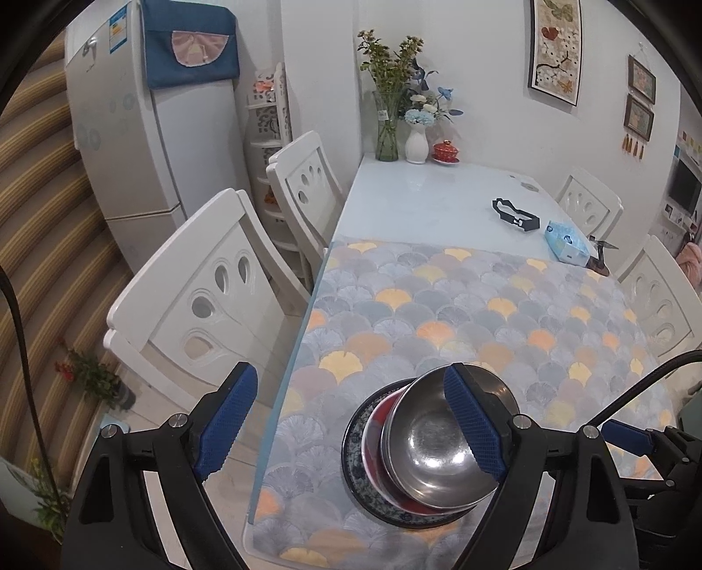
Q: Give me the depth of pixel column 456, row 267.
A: That's 48.0 centimeters.
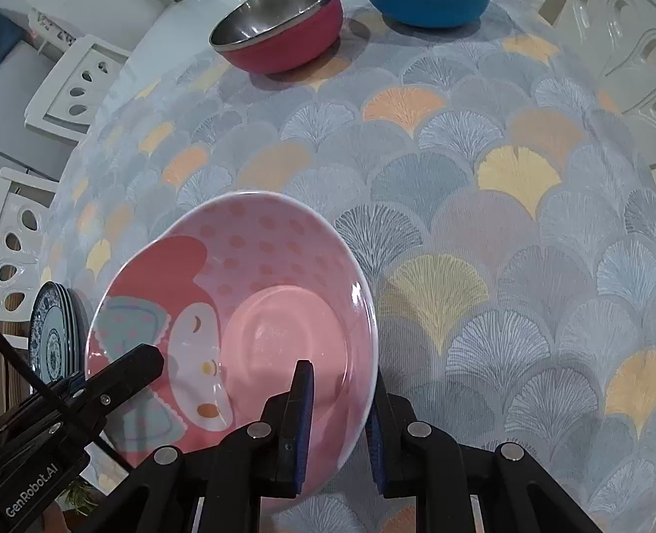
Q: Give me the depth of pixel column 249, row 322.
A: That's 17.2 centimeters.
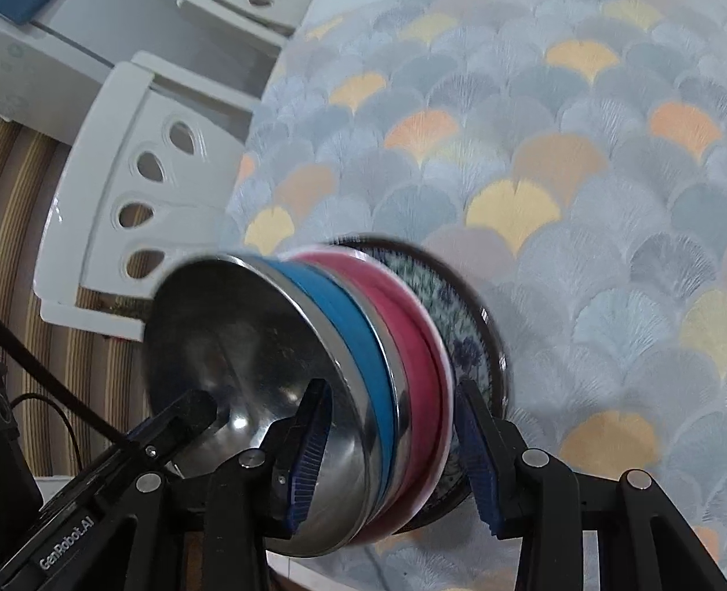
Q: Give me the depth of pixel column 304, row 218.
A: That's 27.2 centimeters.
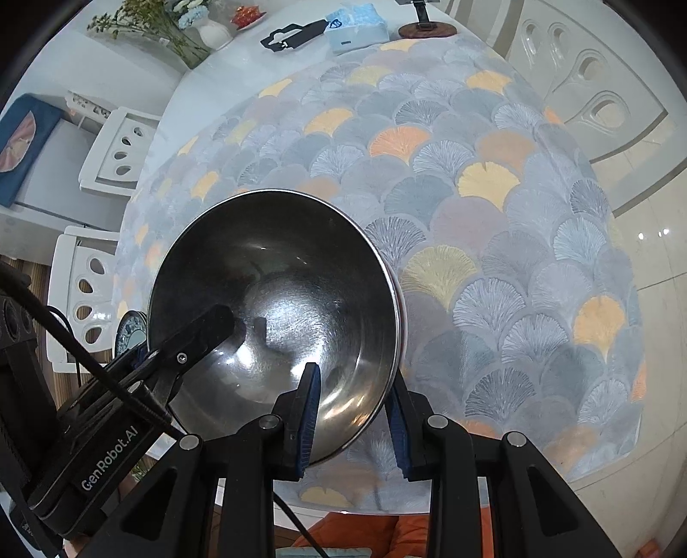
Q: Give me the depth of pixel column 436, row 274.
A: That's 18.8 centimeters.
